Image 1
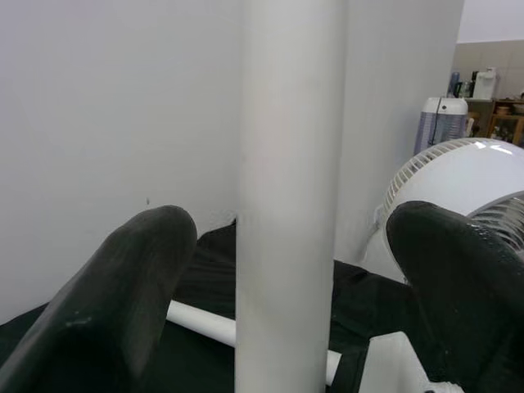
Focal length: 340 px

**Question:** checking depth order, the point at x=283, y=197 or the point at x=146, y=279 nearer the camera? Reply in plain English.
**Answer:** In the depth comparison of the point at x=283, y=197 and the point at x=146, y=279, the closer one is the point at x=146, y=279.

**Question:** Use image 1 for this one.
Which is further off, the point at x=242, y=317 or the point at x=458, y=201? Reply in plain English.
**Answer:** Between the point at x=242, y=317 and the point at x=458, y=201, the object deeper in the scene is the point at x=458, y=201.

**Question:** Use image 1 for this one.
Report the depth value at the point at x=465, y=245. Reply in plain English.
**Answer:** The distance between the camera and the point at x=465, y=245 comes out to 0.070 m.

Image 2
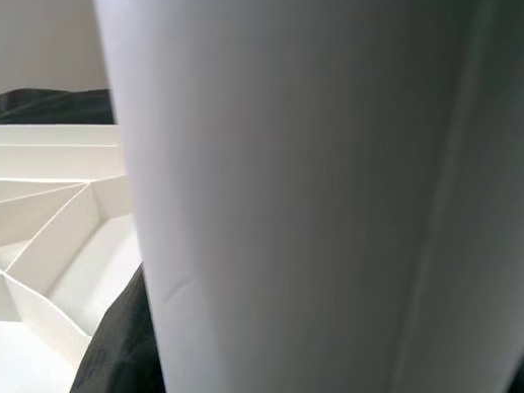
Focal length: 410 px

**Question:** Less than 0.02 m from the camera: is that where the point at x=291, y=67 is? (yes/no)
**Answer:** no

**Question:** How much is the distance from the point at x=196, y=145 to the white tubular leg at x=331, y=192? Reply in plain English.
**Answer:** distance from the point at x=196, y=145 to the white tubular leg at x=331, y=192 is roughly 0.016 m

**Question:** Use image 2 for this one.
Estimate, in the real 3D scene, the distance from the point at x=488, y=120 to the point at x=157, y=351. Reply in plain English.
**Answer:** The point at x=488, y=120 and the point at x=157, y=351 are 0.053 m apart.

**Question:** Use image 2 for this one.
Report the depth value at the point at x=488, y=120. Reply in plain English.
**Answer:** The picture puts the point at x=488, y=120 at a depth of 0.042 m.

